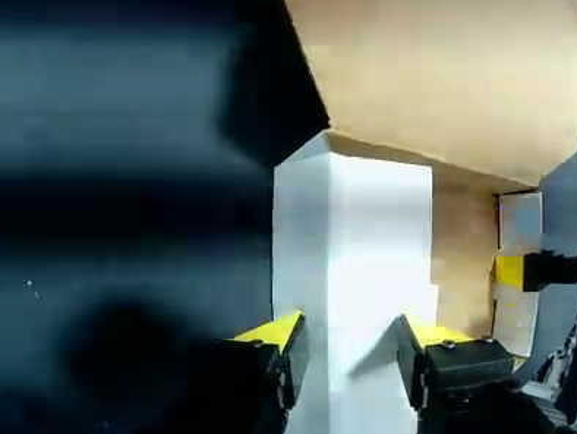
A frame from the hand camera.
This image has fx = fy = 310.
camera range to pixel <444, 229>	17.3 cm.
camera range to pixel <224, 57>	12.1 cm.
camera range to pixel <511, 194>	18.9 cm.
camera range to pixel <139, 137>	10.9 cm.
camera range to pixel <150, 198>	11.1 cm.
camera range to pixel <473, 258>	18.8 cm.
